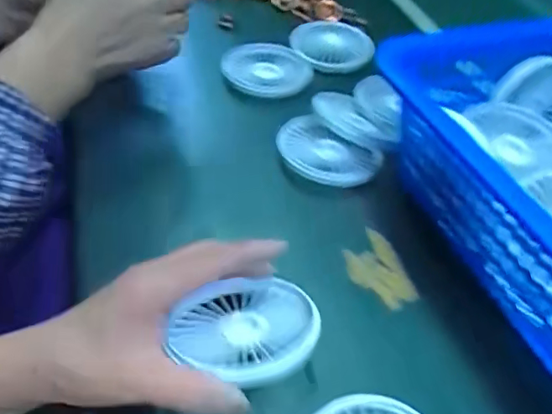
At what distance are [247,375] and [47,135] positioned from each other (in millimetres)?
244

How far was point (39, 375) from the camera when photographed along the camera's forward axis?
25.9 cm

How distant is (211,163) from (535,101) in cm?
31.8

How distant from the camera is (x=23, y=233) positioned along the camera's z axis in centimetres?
39.9

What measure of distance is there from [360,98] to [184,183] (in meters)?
0.20

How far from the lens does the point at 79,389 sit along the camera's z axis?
25.8 cm

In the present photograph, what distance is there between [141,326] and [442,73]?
0.30 meters

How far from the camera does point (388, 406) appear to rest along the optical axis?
0.29m

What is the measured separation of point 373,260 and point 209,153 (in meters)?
0.24

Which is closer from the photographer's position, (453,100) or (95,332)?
(95,332)

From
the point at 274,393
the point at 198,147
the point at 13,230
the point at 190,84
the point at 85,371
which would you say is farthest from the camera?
the point at 198,147

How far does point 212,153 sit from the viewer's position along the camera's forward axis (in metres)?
0.55

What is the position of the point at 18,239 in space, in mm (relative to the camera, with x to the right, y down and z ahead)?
(-198, 25, 397)

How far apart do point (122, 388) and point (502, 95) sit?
36.5cm

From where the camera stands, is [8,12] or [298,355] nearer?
[298,355]

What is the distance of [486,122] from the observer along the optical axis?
0.43m

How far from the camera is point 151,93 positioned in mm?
479

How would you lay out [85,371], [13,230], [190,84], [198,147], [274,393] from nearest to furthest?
[85,371] → [274,393] → [13,230] → [190,84] → [198,147]

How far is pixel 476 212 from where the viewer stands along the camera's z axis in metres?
0.41

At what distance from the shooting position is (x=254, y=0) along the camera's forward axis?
67.8 cm

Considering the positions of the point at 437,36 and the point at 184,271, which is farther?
the point at 437,36

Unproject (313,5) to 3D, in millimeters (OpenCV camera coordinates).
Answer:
(52, -279, 713)

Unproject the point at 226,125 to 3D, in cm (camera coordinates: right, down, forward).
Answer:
(-5.0, -8.4, 52.8)
